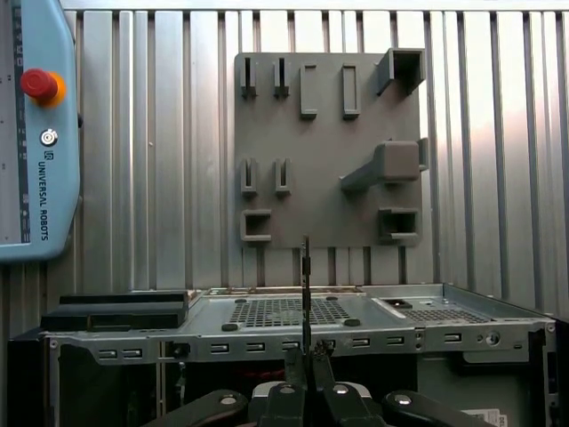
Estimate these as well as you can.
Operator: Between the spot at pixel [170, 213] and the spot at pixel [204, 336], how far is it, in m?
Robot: 0.20 metres.
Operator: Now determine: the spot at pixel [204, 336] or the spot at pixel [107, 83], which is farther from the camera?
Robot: The spot at pixel [107, 83].
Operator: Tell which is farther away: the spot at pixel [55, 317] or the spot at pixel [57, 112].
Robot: The spot at pixel [57, 112].
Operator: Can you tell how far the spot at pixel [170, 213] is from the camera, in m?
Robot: 0.39 metres.
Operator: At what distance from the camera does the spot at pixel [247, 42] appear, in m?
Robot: 0.40 metres.
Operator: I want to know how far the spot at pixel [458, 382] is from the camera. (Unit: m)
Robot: 0.24 metres.
